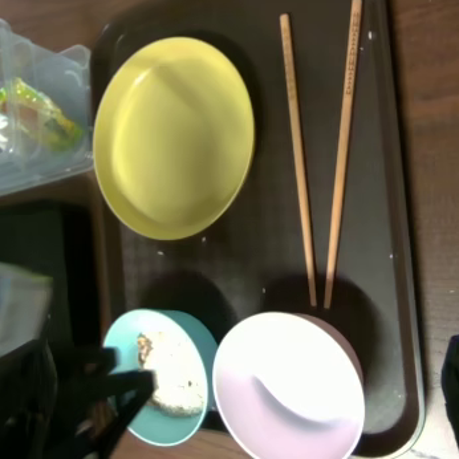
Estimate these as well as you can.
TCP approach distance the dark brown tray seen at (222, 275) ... 262 millimetres.
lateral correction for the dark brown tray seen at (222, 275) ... Left.
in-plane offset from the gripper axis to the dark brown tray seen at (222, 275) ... Left: 18 millimetres, down: 138 millimetres.
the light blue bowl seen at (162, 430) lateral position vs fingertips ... Left: 73 millimetres.
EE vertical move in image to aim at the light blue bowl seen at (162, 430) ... Down.
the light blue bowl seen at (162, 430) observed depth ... 396 millimetres.
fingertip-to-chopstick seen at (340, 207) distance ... 256 millimetres.
